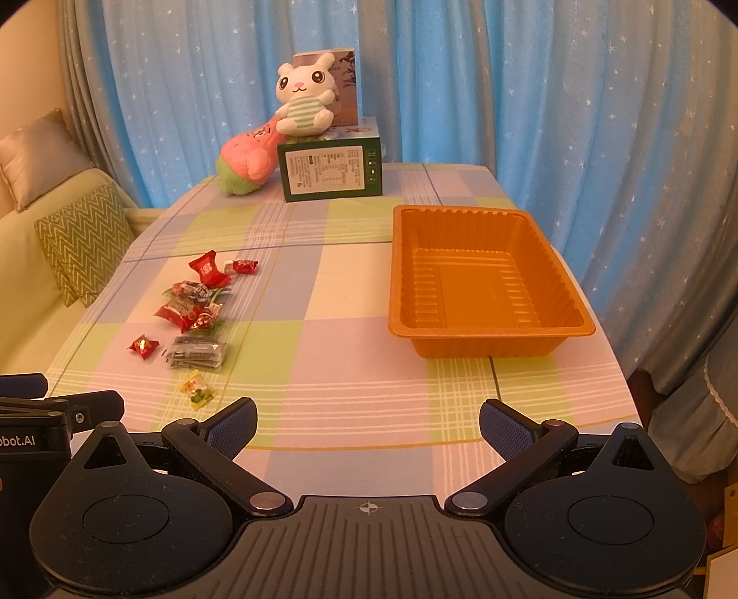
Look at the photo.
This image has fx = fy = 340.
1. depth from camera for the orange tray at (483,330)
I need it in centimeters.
approximately 31.1 cm
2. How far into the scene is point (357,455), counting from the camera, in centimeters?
approximately 29.7 cm
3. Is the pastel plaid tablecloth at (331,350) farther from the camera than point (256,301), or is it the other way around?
point (256,301)
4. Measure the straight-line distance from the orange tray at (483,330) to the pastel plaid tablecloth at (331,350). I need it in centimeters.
approximately 17.0 cm
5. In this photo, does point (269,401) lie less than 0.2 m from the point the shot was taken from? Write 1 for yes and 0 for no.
0
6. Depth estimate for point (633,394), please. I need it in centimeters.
approximately 109.7 cm
